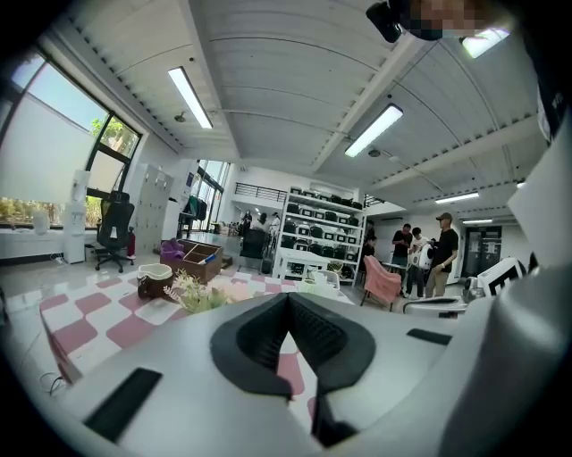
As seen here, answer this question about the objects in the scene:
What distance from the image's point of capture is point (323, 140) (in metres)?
2.286

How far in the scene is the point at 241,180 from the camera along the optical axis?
458.0 centimetres

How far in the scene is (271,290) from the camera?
47.2 cm

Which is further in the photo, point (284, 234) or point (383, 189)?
point (383, 189)

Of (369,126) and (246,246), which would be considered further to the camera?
(246,246)

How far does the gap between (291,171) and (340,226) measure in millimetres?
1822

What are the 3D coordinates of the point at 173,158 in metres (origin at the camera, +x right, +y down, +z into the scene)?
(-2.962, -1.856, 2.716)

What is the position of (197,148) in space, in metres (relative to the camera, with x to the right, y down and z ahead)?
(-2.358, -2.148, 2.930)

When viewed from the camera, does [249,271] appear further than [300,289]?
Yes

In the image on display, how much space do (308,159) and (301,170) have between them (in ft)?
1.099

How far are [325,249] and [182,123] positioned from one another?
4.224 meters

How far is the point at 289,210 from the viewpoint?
2792mm

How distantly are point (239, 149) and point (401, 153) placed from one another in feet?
11.307

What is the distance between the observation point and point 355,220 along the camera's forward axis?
3092 mm

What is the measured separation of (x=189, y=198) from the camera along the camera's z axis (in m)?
3.771

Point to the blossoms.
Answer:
[200, 294]

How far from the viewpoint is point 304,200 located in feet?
9.634

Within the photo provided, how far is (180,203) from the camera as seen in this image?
3.393 metres
